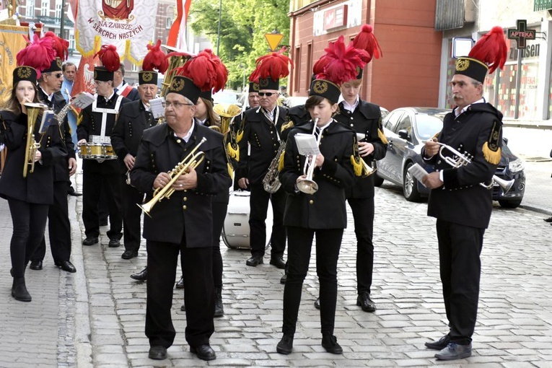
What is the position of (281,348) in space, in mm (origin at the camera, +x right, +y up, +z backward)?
(37, -1208, -6477)

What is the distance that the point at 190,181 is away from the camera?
19.6 feet

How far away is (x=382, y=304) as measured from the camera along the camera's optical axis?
823 cm

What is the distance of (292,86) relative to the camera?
4959 cm

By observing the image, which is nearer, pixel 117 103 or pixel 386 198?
pixel 117 103

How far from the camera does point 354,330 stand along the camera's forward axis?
7.23 meters

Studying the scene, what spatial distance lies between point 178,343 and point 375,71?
97.6 feet

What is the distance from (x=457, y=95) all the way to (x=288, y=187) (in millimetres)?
1433

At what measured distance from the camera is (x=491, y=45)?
657 cm

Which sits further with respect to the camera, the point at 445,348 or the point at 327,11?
the point at 327,11

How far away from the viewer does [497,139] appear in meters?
6.42

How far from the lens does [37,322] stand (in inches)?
277

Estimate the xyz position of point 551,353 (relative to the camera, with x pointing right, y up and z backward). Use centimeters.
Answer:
(210, -129, -669)

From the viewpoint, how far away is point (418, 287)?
29.7 ft

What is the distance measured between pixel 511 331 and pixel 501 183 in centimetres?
142

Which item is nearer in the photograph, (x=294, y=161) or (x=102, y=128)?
(x=294, y=161)

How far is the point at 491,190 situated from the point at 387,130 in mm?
12235

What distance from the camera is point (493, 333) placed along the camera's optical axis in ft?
23.8

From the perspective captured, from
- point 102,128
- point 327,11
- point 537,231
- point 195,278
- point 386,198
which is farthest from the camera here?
point 327,11

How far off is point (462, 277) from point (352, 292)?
2.32 metres

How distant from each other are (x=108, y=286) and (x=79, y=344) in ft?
7.06

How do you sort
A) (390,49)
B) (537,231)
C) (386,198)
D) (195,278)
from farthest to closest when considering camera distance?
(390,49) → (386,198) → (537,231) → (195,278)

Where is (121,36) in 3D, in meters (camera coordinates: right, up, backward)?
(-2.21, 2.11, -12.58)
